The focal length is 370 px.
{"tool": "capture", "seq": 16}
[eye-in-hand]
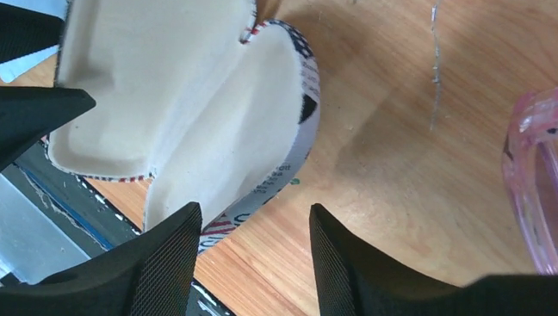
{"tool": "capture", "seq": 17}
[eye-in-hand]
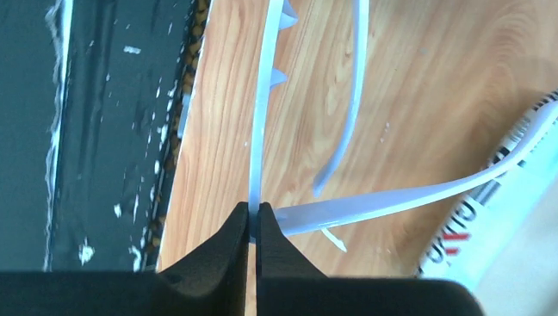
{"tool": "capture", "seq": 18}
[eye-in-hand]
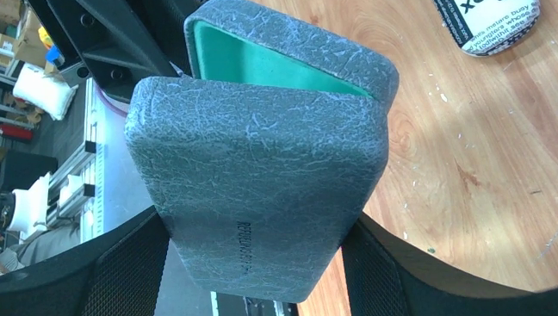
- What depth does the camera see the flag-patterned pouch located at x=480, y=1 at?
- Roughly 0.286 meters
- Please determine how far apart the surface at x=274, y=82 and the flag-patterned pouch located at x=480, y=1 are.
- Roughly 0.252 meters
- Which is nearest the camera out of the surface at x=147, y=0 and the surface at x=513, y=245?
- The surface at x=147, y=0
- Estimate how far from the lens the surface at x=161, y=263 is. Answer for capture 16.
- Roughly 0.092 meters
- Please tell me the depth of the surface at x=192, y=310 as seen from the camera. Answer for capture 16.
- Roughly 0.323 meters
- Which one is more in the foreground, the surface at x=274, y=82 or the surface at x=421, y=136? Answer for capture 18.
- The surface at x=274, y=82
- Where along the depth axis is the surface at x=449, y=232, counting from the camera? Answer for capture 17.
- Roughly 0.203 meters
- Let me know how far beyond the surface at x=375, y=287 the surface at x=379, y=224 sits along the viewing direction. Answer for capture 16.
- Roughly 0.098 meters
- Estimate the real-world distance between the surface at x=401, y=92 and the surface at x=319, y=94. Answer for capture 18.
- Roughly 0.291 meters
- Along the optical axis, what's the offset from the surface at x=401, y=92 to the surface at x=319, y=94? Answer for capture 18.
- Roughly -0.267 meters
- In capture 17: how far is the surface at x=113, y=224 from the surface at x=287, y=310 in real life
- Roughly 0.245 meters
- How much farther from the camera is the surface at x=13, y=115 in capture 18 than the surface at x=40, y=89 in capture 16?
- 4.082 meters
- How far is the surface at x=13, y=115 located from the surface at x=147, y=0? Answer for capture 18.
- Roughly 5.105 meters
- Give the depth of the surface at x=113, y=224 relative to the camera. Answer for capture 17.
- Roughly 0.246 meters
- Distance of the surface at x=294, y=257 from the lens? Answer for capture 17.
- Roughly 0.089 meters
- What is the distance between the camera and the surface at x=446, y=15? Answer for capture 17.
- Roughly 0.205 meters
